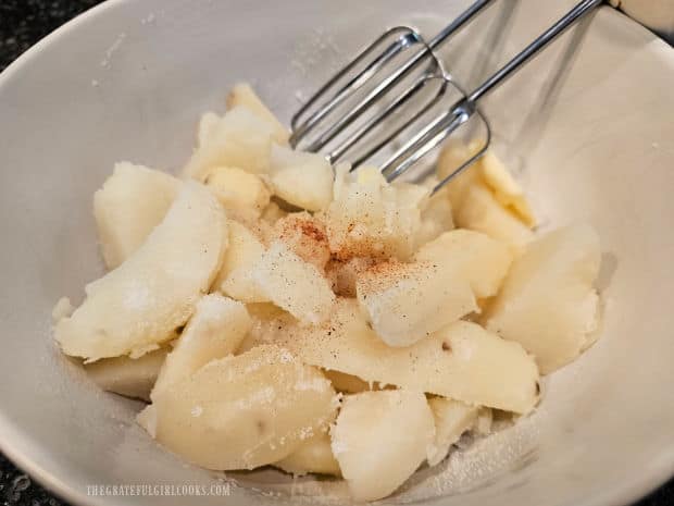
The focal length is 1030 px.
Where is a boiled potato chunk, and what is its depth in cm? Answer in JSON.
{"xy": [419, 362], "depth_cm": 32.8}
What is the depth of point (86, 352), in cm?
32.7
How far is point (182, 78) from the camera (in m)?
0.421
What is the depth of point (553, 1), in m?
0.390
